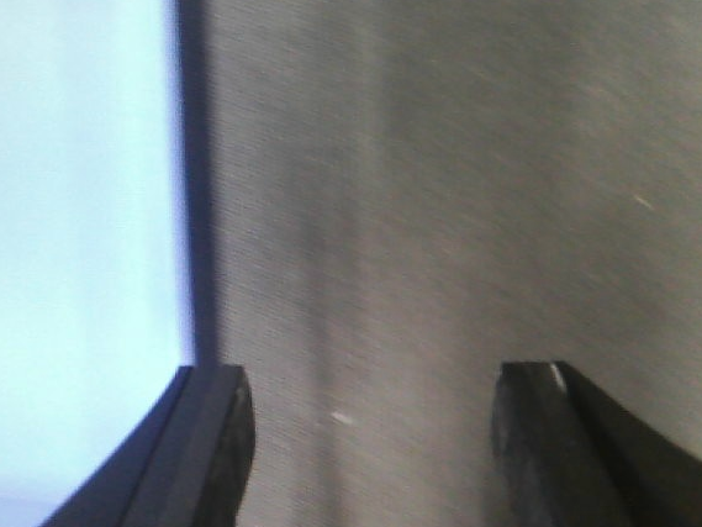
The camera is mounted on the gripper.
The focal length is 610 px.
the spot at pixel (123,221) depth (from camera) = 228 millimeters
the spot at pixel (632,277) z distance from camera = 208 millimeters
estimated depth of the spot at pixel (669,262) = 206 millimeters
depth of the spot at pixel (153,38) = 217 millimeters
